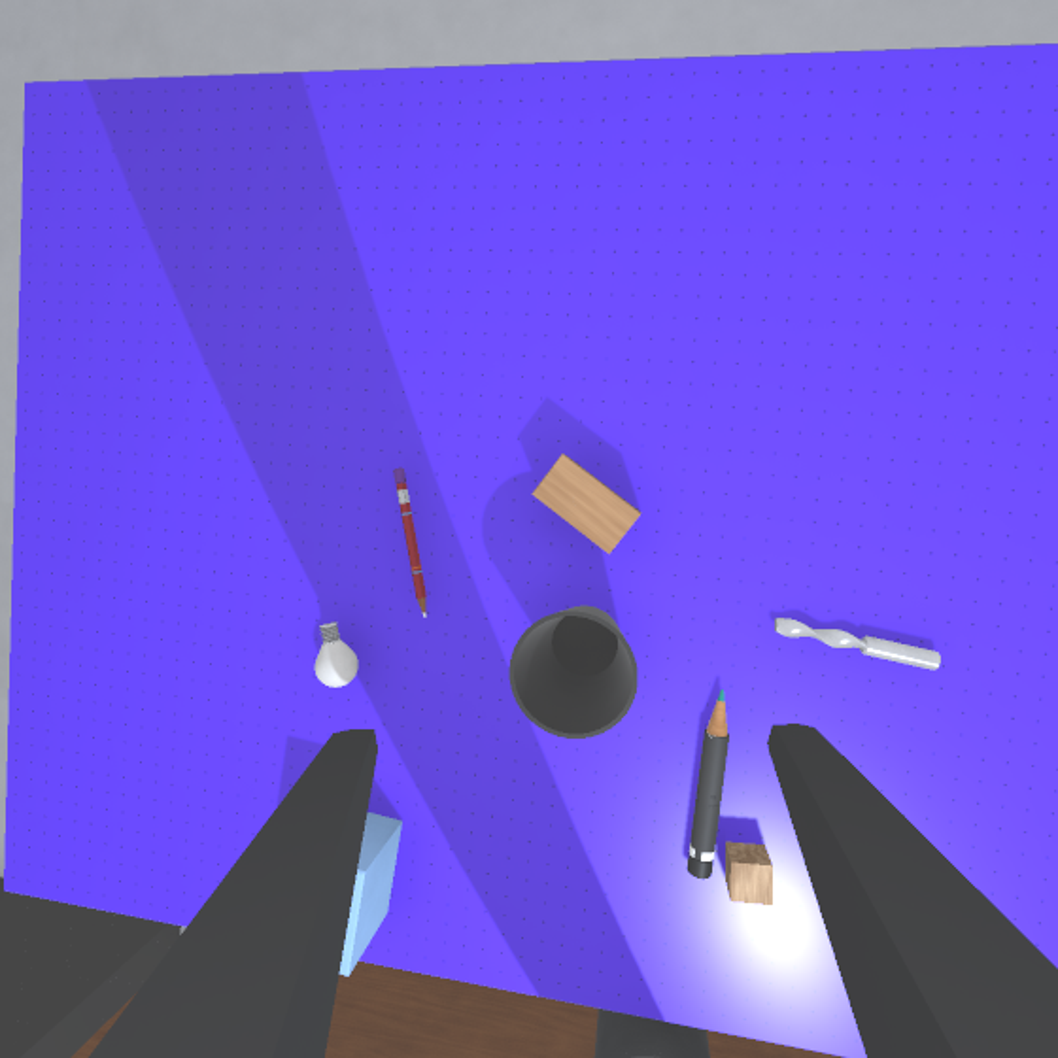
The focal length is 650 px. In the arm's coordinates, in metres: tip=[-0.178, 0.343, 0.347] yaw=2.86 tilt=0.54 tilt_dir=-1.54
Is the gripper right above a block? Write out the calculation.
Block: pixel (586, 503)
Spot straight below the gripper: (620, 564)
Error right in the image ≈ -0.021 m
Error up in the image ≈ 0.044 m
Image right, in the arm's axes = (cos(yaw), sin(yaw)) = (cos(2.86), sin(2.86)) = (-0.961, 0.278)
Image up, in the arm's axes = (-sin(yaw), cos(yaw)) = (-0.278, -0.961)
Move = error right × image right + error up × image up = -0.021 × (-0.961, 0.278) + 0.044 × (-0.278, -0.961) = (0.008, -0.048) m
Goal = tip + move = (-0.178, 0.343) + (0.008, -0.048) = (-0.170, 0.295) m
Length of the move = √(0.008² + (-0.048)²) = 0.049 m
Lined up (within 0.02 m)? 0.049 ≥ 0.02, so no
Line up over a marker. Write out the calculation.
Marker: pixel (709, 792)
Spot straight below the gripper: (620, 564)
Error right in the image ≈ 0.061 m
Error up in the image ≈ -0.156 m
Image right, in the arm's axes = (cos(yaw), sin(yaw)) = (cos(2.86), sin(2.86)) = (-0.961, 0.278)
Image up, in the arm's axes = (-sin(yaw), cos(yaw)) = (-0.278, -0.961)
Move = error right × image right + error up × image up = 0.061 × (-0.961, 0.278) + (-0.156) × (-0.278, -0.961) = (-0.015, 0.167) m
Goal = tip + move = (-0.178, 0.343) + (-0.015, 0.167) = (-0.193, 0.510) m
Length of the move = √((-0.015)² + 0.167²) = 0.168 m
Lined up to begin with (within 0.02 m)? 0.168 ≥ 0.02, so no
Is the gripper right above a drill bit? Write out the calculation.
Drill bit: pixel (864, 645)
Spot straight below the gripper: (620, 564)
Error right in the image ≈ 0.161 m
Error up in the image ≈ -0.051 m
Image right, in the arm's axes = (cos(yaw), sin(yaw)) = (cos(2.86), sin(2.86)) = (-0.961, 0.278)
Image up, in the arm's axes = (-sin(yaw), cos(yaw)) = (-0.278, -0.961)
Move = error right × image right + error up × image up = 0.161 × (-0.961, 0.278) + (-0.051) × (-0.278, -0.961) = (-0.141, 0.094) m
Goal = tip + move = (-0.178, 0.343) + (-0.141, 0.094) = (-0.319, 0.437) m
Length of the move = √((-0.141)² + 0.094²) = 0.169 m
Lined up (within 0.02 m)? 0.169 ≥ 0.02, so no
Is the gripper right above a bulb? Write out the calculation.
Bulb: pixel (335, 658)
Spot straight below the gripper: (620, 564)
Error right in the image ≈ -0.208 m
Error up in the image ≈ -0.070 m
Image right, in the arm's axes = (cos(yaw), sin(yaw)) = (cos(2.86), sin(2.86)) = (-0.961, 0.278)
Image up, in the arm's axes = (-sin(yaw), cos(yaw)) = (-0.278, -0.961)
Move = error right × image right + error up × image up = -0.208 × (-0.961, 0.278) + (-0.070) × (-0.278, -0.961) = (0.219, 0.009) m
Goal = tip + move = (-0.178, 0.343) + (0.219, 0.009) = (0.041, 0.352) m
Length of the move = √(0.219² + 0.009²) = 0.219 m
Lined up (within 0.02 m)? 0.219 ≥ 0.02, so no
